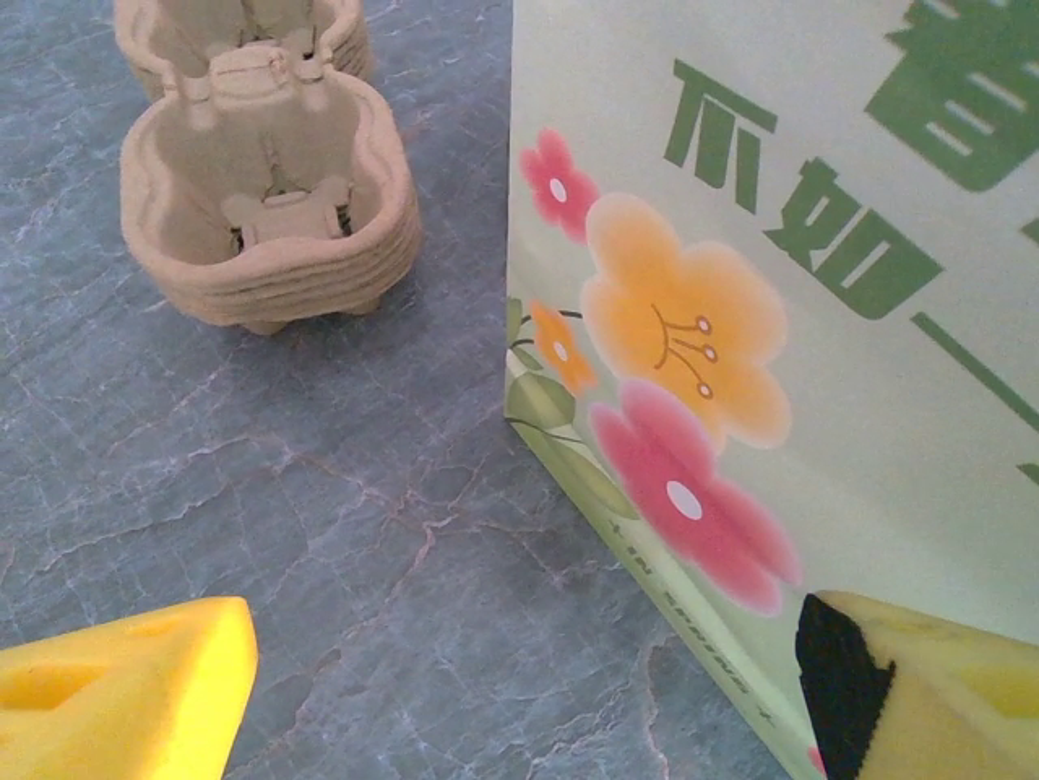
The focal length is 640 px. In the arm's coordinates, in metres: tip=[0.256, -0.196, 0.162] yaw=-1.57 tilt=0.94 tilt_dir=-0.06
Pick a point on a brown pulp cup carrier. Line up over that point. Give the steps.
Brown pulp cup carrier: at (268, 210)
Going straight down, the gripper lands at: (490, 687)
Gap right in the image ≈ -0.103 m
Gap up in the image ≈ 0.191 m
Image right, in the arm's axes = (cos(yaw), sin(yaw)) = (cos(-1.57), sin(-1.57)) = (0.001, -1.000)
Image up, in the arm's axes = (-sin(yaw), cos(yaw)) = (1.000, 0.001)
Move = gap right × image right + gap up × image up = -0.103 × (0.001, -1.000) + 0.191 × (1.000, 0.001) = (0.191, 0.103) m
Target = tip + move = (0.256, -0.196) + (0.191, 0.103) = (0.447, -0.093) m
Distance to move = √(0.191² + 0.103²) = 0.217 m
Lined up before moving (within 0.02 m)? 0.217 ≥ 0.02, so no
